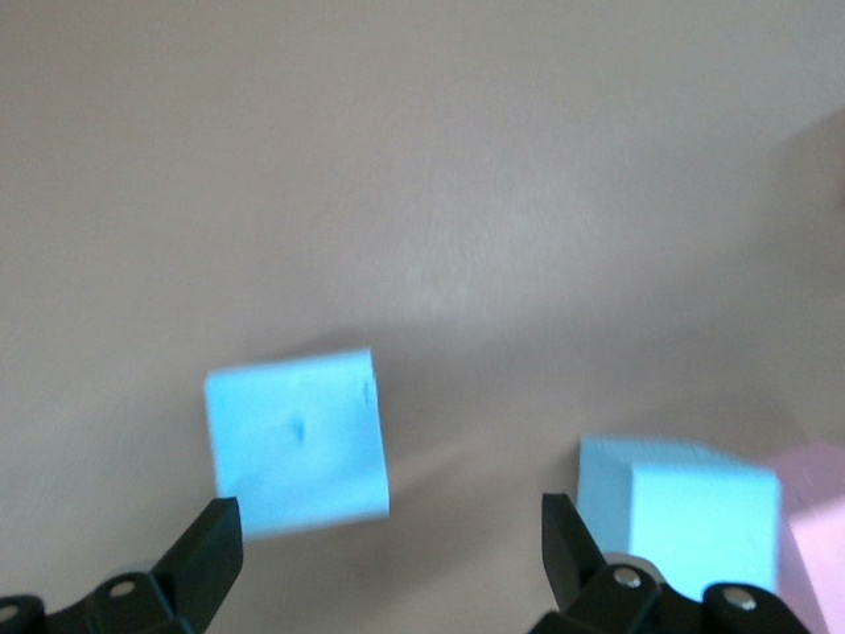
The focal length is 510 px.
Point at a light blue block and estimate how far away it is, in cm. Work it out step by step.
Pixel: (295, 429)
Endpoints: (214, 457), (380, 433)
Apparent span = sqrt((380 - 214)^2 + (457 - 433)^2) = 168 px
Actual span ≈ 5.9 cm
Depth = focal length * actual span / apparent span = 510 * 5.9 / 168 = 17.9 cm
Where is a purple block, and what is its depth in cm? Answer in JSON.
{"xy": [811, 469], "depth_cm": 25.6}
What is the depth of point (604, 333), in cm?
25.0
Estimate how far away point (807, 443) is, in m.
0.256
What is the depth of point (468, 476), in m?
0.245
